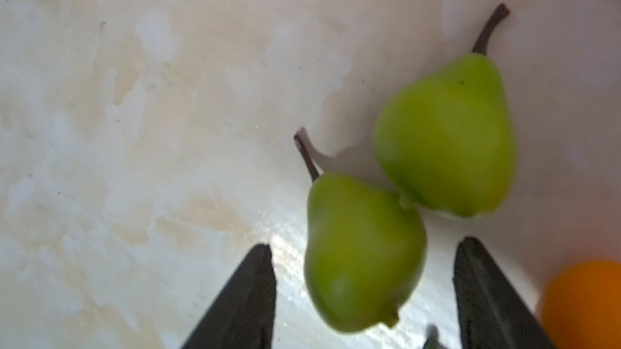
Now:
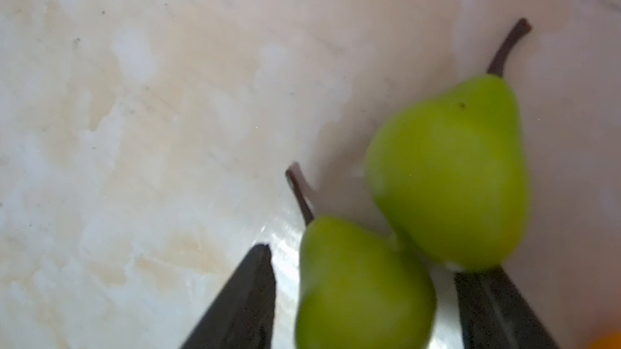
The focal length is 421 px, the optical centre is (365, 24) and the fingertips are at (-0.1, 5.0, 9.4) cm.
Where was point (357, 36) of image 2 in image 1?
[357, 15]
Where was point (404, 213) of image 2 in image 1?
[408, 173]
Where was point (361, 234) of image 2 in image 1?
[363, 185]
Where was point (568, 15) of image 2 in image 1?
out of view
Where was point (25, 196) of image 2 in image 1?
[54, 166]
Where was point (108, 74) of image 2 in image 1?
[131, 53]
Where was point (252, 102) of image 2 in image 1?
[264, 75]
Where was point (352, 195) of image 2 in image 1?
[355, 155]
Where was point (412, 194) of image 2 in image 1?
[418, 158]
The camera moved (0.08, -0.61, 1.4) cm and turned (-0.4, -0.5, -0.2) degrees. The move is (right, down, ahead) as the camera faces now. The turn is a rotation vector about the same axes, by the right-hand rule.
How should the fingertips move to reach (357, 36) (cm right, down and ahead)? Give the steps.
Match in image 1: (357, 15)
Lens distortion: small
Without the rotation = (357, 15) rotated by (0.4, 0.5, 0.2) degrees = (361, 12)
Shift in y = 12 − 36 = -24 px
Pixels from centre = 12 − 24 = -12 px
Depth = (focal length × move down − pixels from centre × move ahead) ÷ shift = (421 × (-0.61) − (-12) × 1.4) ÷ (-24) = (-256.81 − (-16.8)) ÷ (-24) = -240.01 ÷ (-24) = 10.0 cm
Right of the camera = (x − centre x) × depth ÷ focal length = (357 − 365) × 10.0 ÷ 421 = -0.2 cm
Down from the camera = (y − centre y) × depth ÷ focal length = (36 − 24) × 10.0 ÷ 421 = 0.3 cm
Offset = (right, down, depth) − fingertips = (-0.2, 0.3, 10.0) − (-0.1, 5.0, 9.4) = (-0.1, -4.7, 0.6) cm
Would the fingertips close on that exact spot? no
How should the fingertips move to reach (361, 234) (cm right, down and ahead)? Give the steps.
Match in image 1: (363, 185)
Lens distortion: small
Without the rotation = (363, 185) rotated by (0.4, 0.5, 0.2) degrees = (366, 182)
Shift in y = 182 − 234 = -52 px
Pixels from centre = 182 − 24 = 158 px
Depth = (focal length × move down − pixels from centre × move ahead) ÷ shift = (421 × (-0.61) − 158 × 1.4) ÷ (-52) = (-256.81 − 221.2) ÷ (-52) = -478.01 ÷ (-52) = 9.2 cm
Right of the camera ≈ -0.1 cm
Down from the camera ≈ 4.3 cm
Offset = (right, down, depth) − fingertips = (-0.1, 4.3, 9.2) − (-0.1, 5.0, 9.4) = (0.0, -0.7, -0.2) cm
Would the fingertips close on that exact spot? yes
